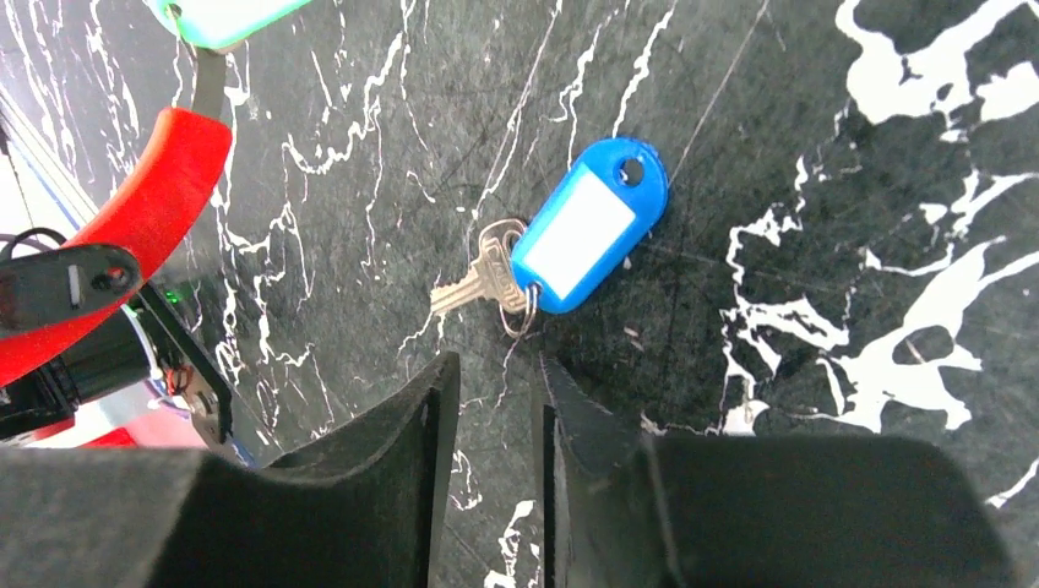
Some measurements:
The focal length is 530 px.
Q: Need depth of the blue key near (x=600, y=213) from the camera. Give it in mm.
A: 116 millimetres.
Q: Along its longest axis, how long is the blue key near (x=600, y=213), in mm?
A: 43 millimetres.
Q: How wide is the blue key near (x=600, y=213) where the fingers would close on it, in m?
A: 0.022 metres.
